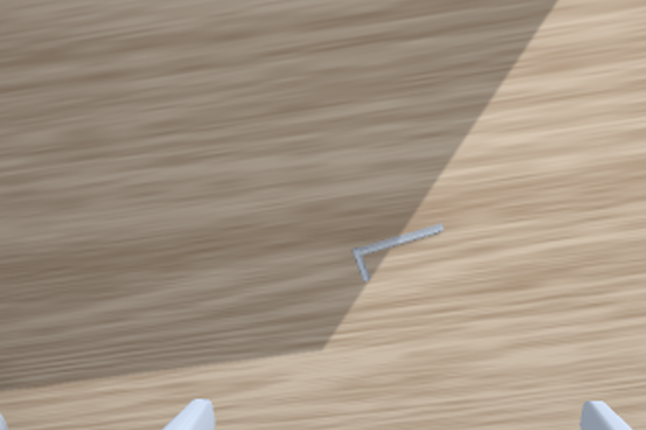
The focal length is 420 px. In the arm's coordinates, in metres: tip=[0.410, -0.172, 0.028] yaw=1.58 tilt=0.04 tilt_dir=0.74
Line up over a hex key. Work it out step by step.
Hex key: at (389, 244)
Where the gripper would land: (390, 247)
Offset right in the image ≈ -0.001 m
Offset up in the image ≈ 0.004 m
Image right, in the arm's axes = (cos(yaw), sin(yaw)) = (cos(1.58), sin(1.58)) = (-0.009, 1.000)
Image up, in the arm's axes = (-sin(yaw), cos(yaw)) = (-1.000, -0.009)
Move = offset right × image right + offset up × image up = -0.001 × (-0.009, 1.000) + 0.004 × (-1.000, -0.009) = (-0.004, -0.001) m
New position = tip + move = (0.410, -0.172) + (-0.004, -0.001) = (0.406, -0.173) m
Distance to move = √((-0.004)² + (-0.001)²) = 0.004 m
Already lined up (within 0.02 m)? 0.004 < 0.02, so yes
